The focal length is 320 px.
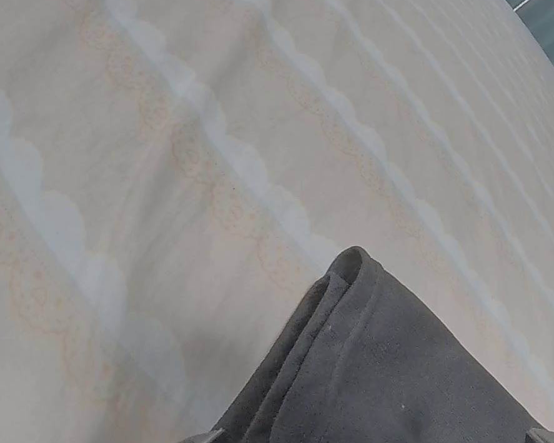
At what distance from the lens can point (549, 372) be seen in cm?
17.7

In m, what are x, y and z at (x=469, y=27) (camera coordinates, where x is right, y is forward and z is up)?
(0.263, 0.400, 0.307)

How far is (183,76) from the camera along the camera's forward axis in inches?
6.08

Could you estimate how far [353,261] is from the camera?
0.479ft

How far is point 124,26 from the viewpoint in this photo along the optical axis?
0.503 ft

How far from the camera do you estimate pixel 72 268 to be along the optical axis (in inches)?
4.16

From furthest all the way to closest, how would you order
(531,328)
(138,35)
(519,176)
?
(519,176), (531,328), (138,35)

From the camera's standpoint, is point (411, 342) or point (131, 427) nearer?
point (131, 427)

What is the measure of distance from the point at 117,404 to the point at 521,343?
0.241 m

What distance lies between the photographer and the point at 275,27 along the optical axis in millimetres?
197

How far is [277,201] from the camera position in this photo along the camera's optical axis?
14.7 centimetres

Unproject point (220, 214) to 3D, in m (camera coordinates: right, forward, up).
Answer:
(-0.022, 0.134, 0.003)

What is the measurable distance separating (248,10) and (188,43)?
2.13 inches

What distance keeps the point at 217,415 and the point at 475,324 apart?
0.155 metres

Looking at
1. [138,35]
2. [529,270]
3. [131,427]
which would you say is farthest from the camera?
[529,270]

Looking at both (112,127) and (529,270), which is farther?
(529,270)

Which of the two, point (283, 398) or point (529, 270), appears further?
point (529, 270)

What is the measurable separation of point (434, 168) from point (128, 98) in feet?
0.600

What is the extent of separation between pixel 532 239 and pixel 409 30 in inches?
9.26

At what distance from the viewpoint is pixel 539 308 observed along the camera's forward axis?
200 millimetres

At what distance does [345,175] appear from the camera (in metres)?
0.169

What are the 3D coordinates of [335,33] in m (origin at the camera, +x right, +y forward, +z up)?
(0.035, 0.222, 0.137)
